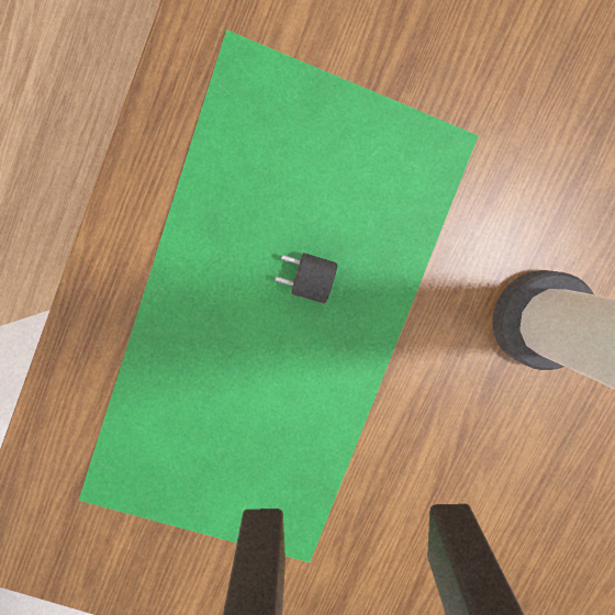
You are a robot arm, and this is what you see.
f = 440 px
**Measure the straight-line distance from pixel (388, 540) to the charger at pixel (311, 277). (in millimeters) Roughly is fine. Say it as you would aloud.**
two hundred seventy-eight millimetres

**At what distance from the camera does the charger at pixel (311, 277) appear (millimeters)? Roughly is fine. Say it as you would aloud.**
three hundred sixty-five millimetres

**How far is pixel (378, 322) from me, looking through this camera (millimeters)? Roughly is fine. Say it as you would aloud.**
four hundred one millimetres

**delta depth pixel (388, 540) vs pixel (179, 14) (millimeters)? Roughly is fine. Say it as you would aloud.**
eighty-eight millimetres

**How far are pixel (214, 480) and pixel (378, 322) from each other (millimeters)? Roughly is fine. Say it as you would aloud.**
two hundred twelve millimetres

**I'd like the distance from the camera to pixel (589, 197). (in millimeters) Roughly is fine. Say it as you would aloud.**
four hundred millimetres

**How far is pixel (201, 427) located from pixel (179, 14) (millimeters)? Roughly is fine. Say it as you would aloud.**
three hundred forty-six millimetres

**What's the distance from my viewpoint to pixel (214, 480) (millimeters)? Roughly is fine. Say it as you would aloud.**
four hundred thirteen millimetres

